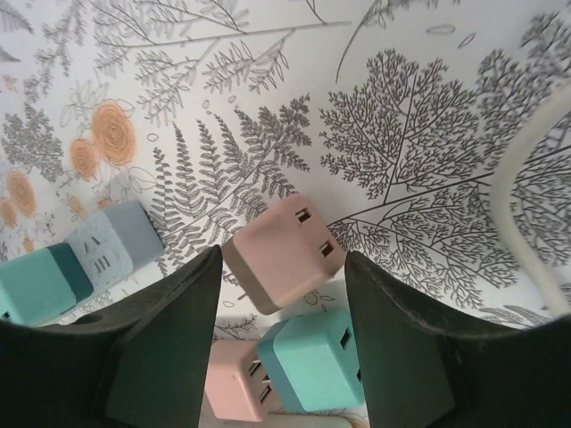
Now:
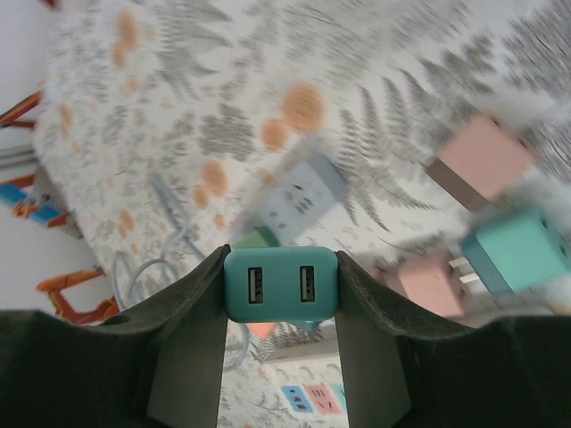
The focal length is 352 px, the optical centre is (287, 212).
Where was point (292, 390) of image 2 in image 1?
out of view
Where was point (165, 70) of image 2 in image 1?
out of view
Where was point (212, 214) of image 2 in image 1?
[21, 236]
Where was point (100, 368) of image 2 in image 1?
on the gripper
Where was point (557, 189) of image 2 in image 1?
hidden
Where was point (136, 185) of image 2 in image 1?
out of view
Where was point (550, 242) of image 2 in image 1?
[343, 367]
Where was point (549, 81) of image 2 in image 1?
[363, 172]
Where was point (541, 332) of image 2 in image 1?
on the gripper
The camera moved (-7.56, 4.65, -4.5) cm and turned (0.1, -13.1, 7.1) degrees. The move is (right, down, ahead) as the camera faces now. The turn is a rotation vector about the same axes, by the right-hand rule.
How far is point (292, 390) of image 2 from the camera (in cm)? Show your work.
Same point in image 1: out of view, so can't triangulate
Depth by eye ≈ 39.2 cm
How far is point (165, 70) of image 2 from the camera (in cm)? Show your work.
Same point in image 1: out of view, so can't triangulate
Depth by eye ≈ 37.8 cm
